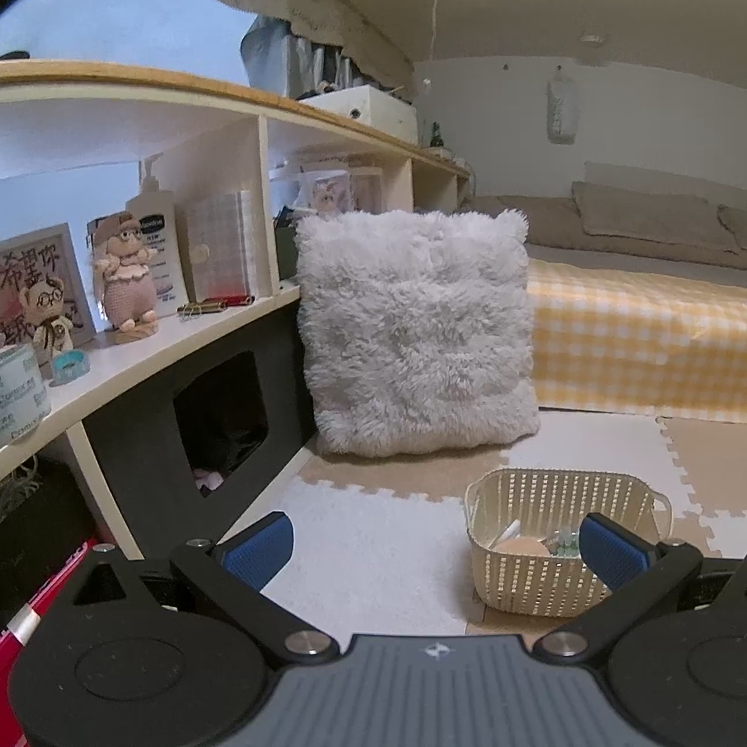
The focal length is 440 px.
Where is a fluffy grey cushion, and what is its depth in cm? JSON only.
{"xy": [417, 334], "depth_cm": 59.1}
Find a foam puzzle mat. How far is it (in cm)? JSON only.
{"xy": [367, 549], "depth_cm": 48.6}
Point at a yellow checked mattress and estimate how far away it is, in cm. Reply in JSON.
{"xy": [670, 345], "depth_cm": 66.4}
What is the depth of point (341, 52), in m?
1.01
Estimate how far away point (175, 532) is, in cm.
41.5
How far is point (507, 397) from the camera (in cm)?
65.3
